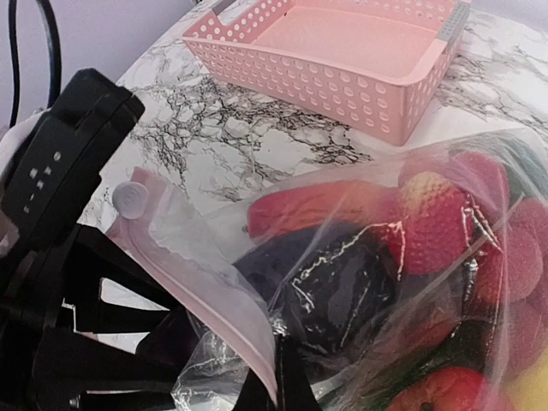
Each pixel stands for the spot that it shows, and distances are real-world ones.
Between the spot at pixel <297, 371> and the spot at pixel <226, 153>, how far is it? 25.8 centimeters.
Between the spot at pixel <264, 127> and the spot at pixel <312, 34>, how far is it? 16.6 centimeters.
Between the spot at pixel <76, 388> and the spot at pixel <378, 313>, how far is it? 10.9 centimeters.
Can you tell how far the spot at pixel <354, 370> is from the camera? 9.3 centimeters.
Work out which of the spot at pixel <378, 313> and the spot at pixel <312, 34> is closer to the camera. The spot at pixel <378, 313>.
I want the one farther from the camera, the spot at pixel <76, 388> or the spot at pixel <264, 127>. The spot at pixel <264, 127>.
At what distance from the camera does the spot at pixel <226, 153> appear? 30.6 centimeters.
